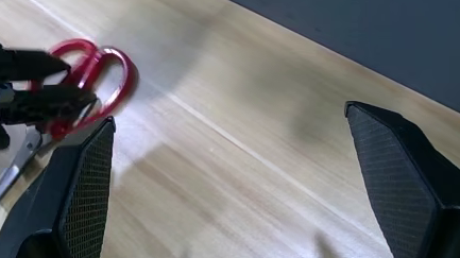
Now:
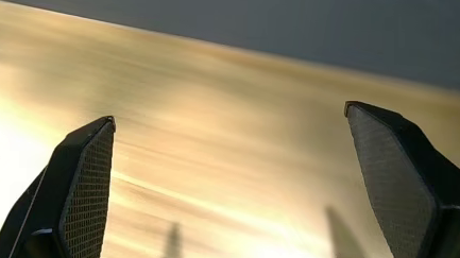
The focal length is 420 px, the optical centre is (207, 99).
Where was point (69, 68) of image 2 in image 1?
[269, 88]
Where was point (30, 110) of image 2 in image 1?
[230, 119]
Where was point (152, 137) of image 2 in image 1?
[340, 176]
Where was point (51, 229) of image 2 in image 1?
on the gripper
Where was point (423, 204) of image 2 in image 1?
on the gripper
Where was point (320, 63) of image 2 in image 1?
out of view
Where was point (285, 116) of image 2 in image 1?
out of view
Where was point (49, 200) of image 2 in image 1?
on the gripper
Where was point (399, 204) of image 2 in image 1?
on the gripper
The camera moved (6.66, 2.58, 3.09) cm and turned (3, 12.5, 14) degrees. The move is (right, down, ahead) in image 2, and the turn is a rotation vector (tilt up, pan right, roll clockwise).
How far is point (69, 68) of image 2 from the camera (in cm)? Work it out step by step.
Match in image 1: (269, 88)
Lens distortion: small
Without the rotation = (269, 88) rotated by (-3, -12.5, -14) degrees = (176, 106)
Parallax in x = 176 − 69 = 107 px
Pixels from centre = 176 − 207 = -31 px
Depth = (focal length × move right − pixels from centre × move ahead) / parallax = (420 × 6.66 − (-31) × 3.09) / 107 = (2797.2 − (-95.79)) / 107 = 2892.99 / 107 = 27.0 cm
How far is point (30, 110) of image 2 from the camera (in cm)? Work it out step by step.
Match in image 1: (230, 119)
Lens distortion: small
Without the rotation = (230, 119) rotated by (-3, -12.5, -14) degrees = (146, 146)
Parallax in x = 146 − 30 = 116 px
Pixels from centre = 146 − 207 = -61 px
Depth = (focal length × move right − pixels from centre × move ahead) / parallax = (420 × 6.66 − (-61) × 3.09) / 116 = (2797.2 − (-188.49)) / 116 = 2985.69 / 116 = 25.7 cm
